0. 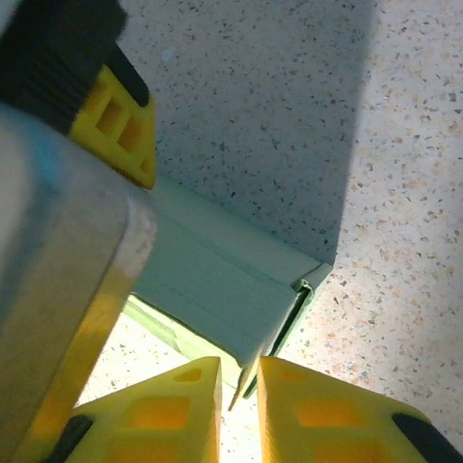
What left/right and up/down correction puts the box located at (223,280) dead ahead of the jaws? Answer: left 0.2 inches; up 0.2 inches
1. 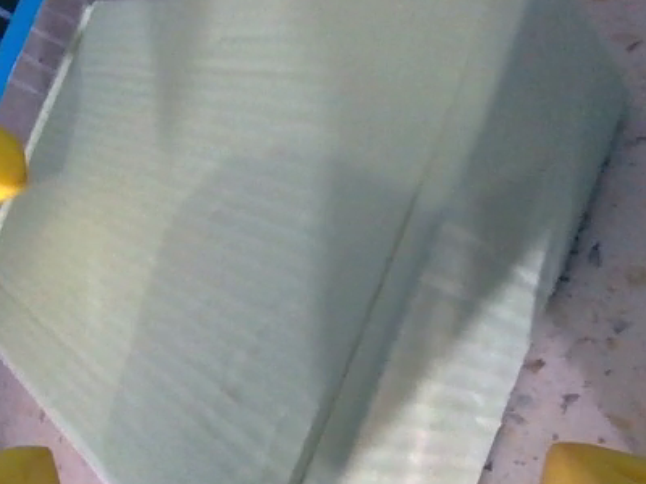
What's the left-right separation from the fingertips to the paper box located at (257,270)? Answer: left 0.3 inches
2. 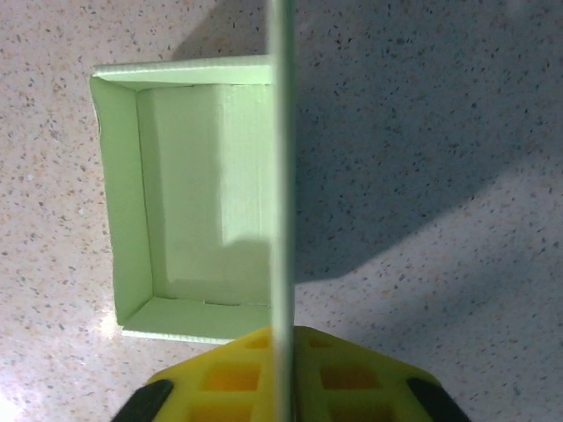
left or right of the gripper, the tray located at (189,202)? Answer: left
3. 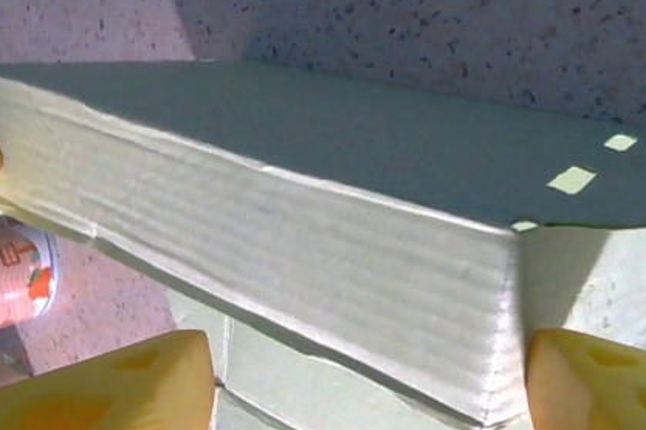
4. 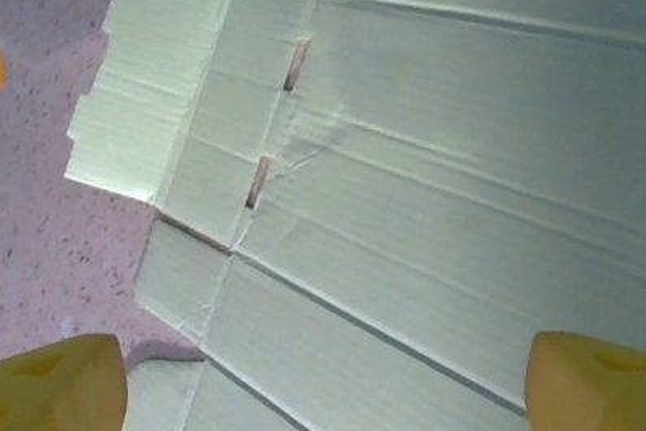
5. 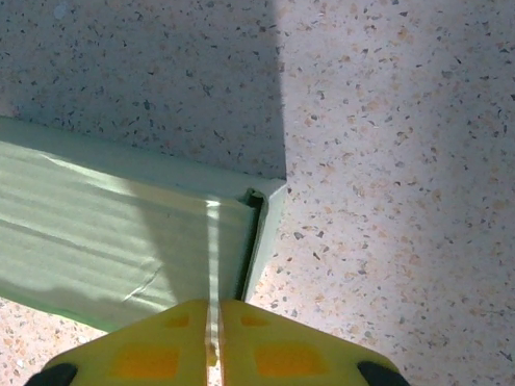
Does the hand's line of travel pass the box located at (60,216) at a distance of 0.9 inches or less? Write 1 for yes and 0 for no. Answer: 0
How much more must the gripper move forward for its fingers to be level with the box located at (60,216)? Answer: 0.4 inches
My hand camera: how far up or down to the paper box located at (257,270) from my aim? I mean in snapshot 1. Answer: up 0.9 inches
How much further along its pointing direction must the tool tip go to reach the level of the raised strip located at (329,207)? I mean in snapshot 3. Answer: 0.7 inches
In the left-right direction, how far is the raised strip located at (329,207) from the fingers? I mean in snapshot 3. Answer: left 0.3 inches
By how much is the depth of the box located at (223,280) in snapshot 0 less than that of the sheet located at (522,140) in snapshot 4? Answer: 2.3 inches
